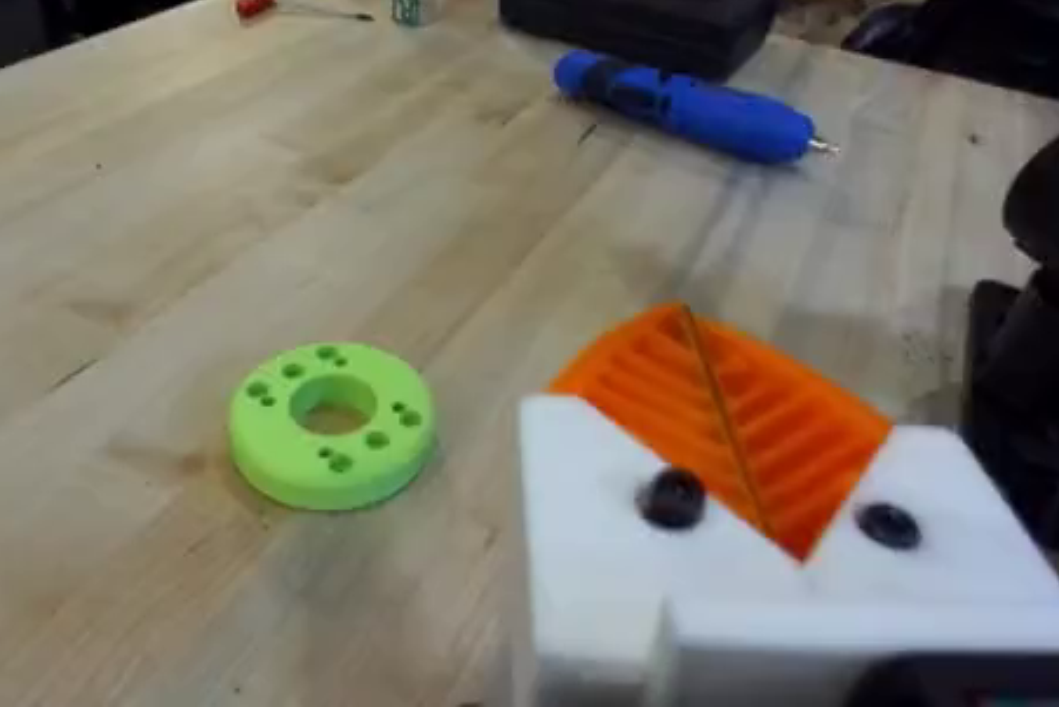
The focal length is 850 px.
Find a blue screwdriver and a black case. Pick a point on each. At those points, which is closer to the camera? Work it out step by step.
Blue screwdriver: at (684, 106), depth ≈ 64.9 cm
Black case: at (637, 3), depth ≈ 75.3 cm
Compare the depths: 64.9 < 75.3
Closer: blue screwdriver
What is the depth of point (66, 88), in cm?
64.9
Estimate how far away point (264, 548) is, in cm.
33.6
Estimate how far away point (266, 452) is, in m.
0.351
